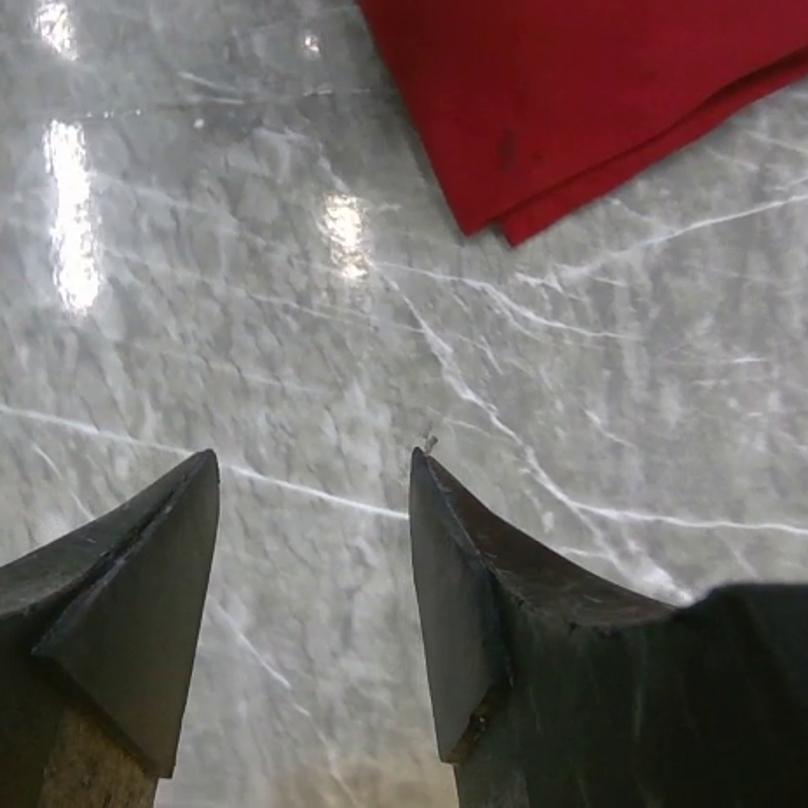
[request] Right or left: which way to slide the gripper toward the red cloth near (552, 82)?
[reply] For the red cloth near (552, 82), it's right.
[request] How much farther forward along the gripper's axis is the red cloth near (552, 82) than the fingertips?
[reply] 20 cm from the fingertips.
